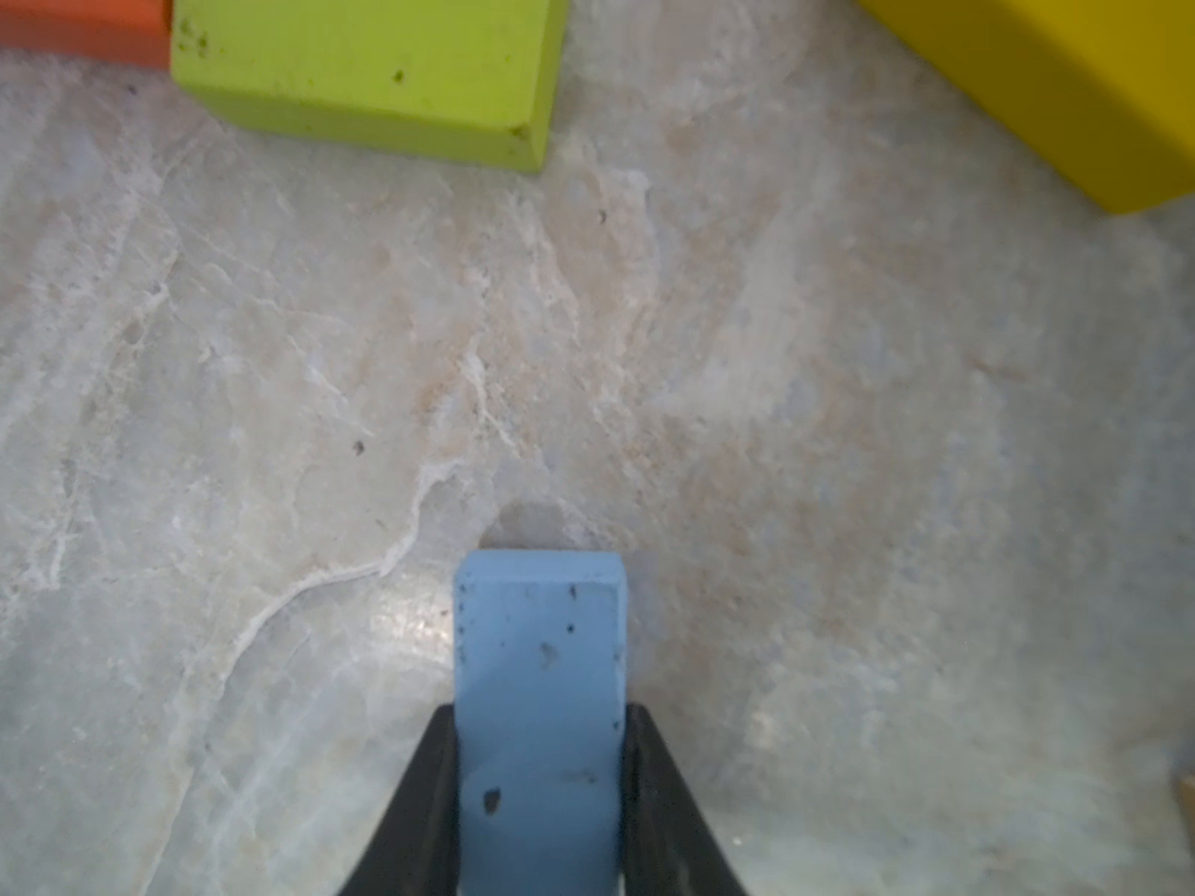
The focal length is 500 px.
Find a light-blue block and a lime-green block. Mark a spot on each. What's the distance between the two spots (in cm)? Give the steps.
Light-blue block: pixel (538, 605), depth ≈ 8.1 cm
Lime-green block: pixel (404, 76), depth ≈ 7.9 cm
Difference in the image plane ≈ 8.1 cm
Depth difference = 8.1 - 7.9 = 0.2 cm
Total distance = √(difference in the image plane² + depth difference²) = √(8.1² + 0.2²) = 8.1 cm
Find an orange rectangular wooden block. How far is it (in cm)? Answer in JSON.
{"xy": [75, 32], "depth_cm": 8.9}
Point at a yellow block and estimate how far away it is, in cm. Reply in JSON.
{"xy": [1146, 91], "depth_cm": 6.7}
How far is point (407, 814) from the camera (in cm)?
6.6
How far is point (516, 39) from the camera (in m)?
0.077
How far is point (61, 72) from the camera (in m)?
0.101
